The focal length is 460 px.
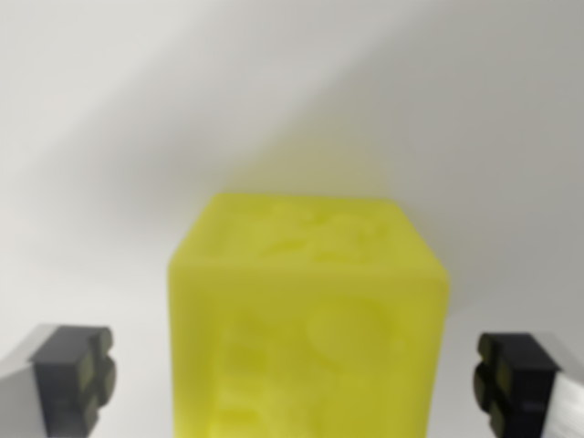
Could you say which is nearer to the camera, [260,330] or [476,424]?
[260,330]

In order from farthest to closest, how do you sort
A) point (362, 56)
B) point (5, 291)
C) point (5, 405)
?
point (5, 291), point (362, 56), point (5, 405)

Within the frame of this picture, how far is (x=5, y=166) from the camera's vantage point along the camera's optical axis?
0.13m

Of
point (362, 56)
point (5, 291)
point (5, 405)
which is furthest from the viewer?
point (5, 291)

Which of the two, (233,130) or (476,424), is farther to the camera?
(476,424)

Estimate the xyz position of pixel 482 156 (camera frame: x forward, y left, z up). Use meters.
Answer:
(0.130, -0.051, 0.018)

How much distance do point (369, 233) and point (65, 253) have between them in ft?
0.30

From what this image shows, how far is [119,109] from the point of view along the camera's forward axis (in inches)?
4.95

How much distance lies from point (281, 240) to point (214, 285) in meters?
0.02

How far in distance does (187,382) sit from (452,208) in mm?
87

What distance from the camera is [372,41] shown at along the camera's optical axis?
0.12 meters

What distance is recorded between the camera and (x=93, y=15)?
0.12 m

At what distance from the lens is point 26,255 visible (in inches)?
5.45

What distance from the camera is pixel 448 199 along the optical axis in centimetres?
13.4

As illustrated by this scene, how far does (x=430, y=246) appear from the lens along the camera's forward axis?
139 mm

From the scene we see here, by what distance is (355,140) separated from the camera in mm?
129

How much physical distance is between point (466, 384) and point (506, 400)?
0.06m

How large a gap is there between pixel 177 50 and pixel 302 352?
3.26 inches

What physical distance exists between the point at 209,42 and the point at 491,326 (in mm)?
119

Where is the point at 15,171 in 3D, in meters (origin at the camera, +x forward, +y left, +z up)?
(0.131, 0.080, 0.014)

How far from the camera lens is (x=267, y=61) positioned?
4.80 inches

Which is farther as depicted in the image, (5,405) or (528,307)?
(528,307)

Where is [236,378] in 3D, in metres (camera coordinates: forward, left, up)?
(0.093, 0.013, -0.032)
